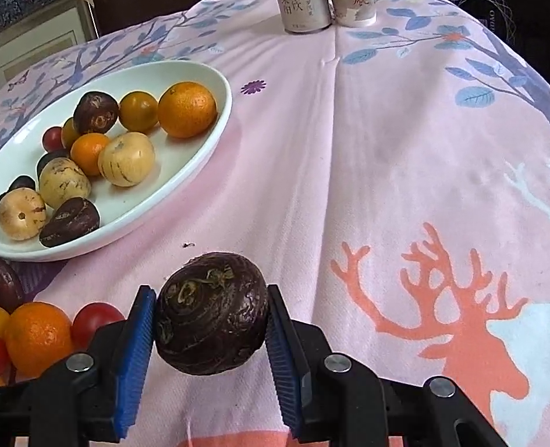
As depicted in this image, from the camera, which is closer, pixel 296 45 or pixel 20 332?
pixel 20 332

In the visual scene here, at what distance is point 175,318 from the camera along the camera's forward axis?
0.108 m

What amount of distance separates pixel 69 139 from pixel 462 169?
31.2 cm

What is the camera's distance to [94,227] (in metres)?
0.215

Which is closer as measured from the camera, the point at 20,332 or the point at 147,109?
the point at 20,332

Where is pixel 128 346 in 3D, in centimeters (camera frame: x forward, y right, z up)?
(8.1, -3.6, -3.2)

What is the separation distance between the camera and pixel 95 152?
0.827ft

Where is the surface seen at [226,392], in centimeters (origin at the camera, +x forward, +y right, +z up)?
(15.1, -1.9, -7.8)

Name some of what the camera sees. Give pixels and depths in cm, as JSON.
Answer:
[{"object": "dark wrinkled fruit", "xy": [212, 312], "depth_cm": 10.7}, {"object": "white plate", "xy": [147, 204], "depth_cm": 19.7}, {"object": "pink tablecloth", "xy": [383, 158], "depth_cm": 22.8}]

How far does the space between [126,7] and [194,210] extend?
3.878 feet

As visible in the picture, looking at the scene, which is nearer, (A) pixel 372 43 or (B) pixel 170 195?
(B) pixel 170 195

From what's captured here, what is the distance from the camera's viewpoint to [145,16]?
1.054 m

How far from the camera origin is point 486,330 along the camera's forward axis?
0.486 feet

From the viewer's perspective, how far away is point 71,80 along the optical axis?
0.472 meters

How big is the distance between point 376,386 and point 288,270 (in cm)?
11.8

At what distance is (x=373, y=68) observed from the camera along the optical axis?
1.014ft

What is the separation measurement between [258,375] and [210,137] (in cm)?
14.8

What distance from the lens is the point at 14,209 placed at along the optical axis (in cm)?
21.5
